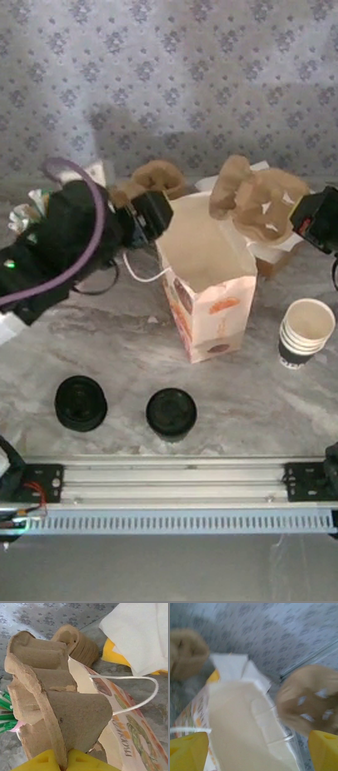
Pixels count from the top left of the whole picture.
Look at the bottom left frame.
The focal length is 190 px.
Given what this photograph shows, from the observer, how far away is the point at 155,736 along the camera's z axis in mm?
457

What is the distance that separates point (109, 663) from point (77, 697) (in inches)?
20.13

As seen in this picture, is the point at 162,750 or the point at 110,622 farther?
the point at 110,622

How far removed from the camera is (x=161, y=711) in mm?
481

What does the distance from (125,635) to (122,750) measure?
36.3cm

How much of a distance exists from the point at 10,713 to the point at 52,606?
1.237ft

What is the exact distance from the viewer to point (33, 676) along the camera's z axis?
0.292 ft

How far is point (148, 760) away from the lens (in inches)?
11.97

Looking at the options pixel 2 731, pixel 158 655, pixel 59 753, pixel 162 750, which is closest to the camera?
pixel 59 753

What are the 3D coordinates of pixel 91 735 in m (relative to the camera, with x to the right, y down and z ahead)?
(0.004, 0.027, 0.106)

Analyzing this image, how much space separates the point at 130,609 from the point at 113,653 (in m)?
0.135

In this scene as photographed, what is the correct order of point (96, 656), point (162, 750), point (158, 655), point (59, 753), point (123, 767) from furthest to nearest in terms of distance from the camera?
point (96, 656) > point (158, 655) > point (162, 750) > point (123, 767) > point (59, 753)

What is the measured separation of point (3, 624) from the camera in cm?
66.0

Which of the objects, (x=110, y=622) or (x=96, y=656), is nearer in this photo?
(x=110, y=622)

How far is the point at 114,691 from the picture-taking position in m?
0.396

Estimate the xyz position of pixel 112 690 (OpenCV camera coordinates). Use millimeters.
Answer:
(56, 8, 387)

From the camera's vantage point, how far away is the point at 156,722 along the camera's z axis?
1.573 feet

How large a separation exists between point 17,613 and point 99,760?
66.3 centimetres

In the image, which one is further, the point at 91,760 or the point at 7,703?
the point at 7,703

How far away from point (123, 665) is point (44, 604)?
324 mm

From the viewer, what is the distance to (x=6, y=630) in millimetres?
692

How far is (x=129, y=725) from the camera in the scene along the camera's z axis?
0.313 m

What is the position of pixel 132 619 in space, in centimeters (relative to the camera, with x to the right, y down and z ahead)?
(13.0, -18.2, 52.8)
